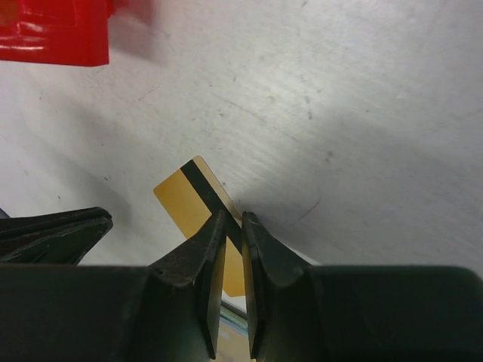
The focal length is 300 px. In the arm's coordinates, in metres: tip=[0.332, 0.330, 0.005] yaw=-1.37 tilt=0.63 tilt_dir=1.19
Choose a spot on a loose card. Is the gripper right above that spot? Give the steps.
Loose card: at (185, 196)
Going straight down, the gripper lands at: (238, 212)
Offset right in the image ≈ -0.036 m
Offset up in the image ≈ -0.003 m
Image right, in the arm's axes = (cos(yaw), sin(yaw)) = (cos(-1.37), sin(-1.37)) = (0.199, -0.980)
Image up, in the arm's axes = (-sin(yaw), cos(yaw)) = (0.980, 0.199)
Move = offset right * image right + offset up * image up = -0.036 * (0.199, -0.980) + (-0.003) * (0.980, 0.199) = (-0.010, 0.035) m
New position = tip + move = (0.332, 0.330) + (-0.010, 0.035) = (0.322, 0.365) m
Distance to move = sqrt((-0.010)^2 + 0.035^2) = 0.036 m
Lined up (within 0.02 m)? 0.036 >= 0.02, so no
